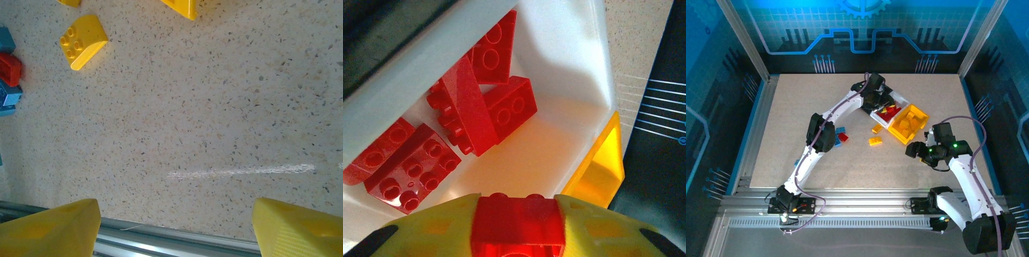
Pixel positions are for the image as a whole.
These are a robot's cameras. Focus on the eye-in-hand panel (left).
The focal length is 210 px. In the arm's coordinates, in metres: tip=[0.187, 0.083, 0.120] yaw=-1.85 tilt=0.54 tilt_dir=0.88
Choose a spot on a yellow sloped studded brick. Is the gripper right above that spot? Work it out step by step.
Yellow sloped studded brick: pixel (83, 42)
Spot straight below the gripper: (235, 141)
Error right in the image ≈ -0.159 m
Error up in the image ≈ 0.094 m
Image right, in the arm's axes = (cos(yaw), sin(yaw)) = (cos(-1.85), sin(-1.85)) = (-0.276, -0.961)
Image up, in the arm's axes = (-sin(yaw), cos(yaw)) = (0.961, -0.276)
Move = error right × image right + error up × image up = -0.159 × (-0.276, -0.961) + 0.094 × (0.961, -0.276) = (0.134, 0.127) m
New position = tip + move = (0.187, 0.083) + (0.134, 0.127) = (0.321, 0.210) m
Distance to move = √(0.134² + 0.127²) = 0.185 m
Lined up (within 0.02 m)? 0.185 ≥ 0.02, so no
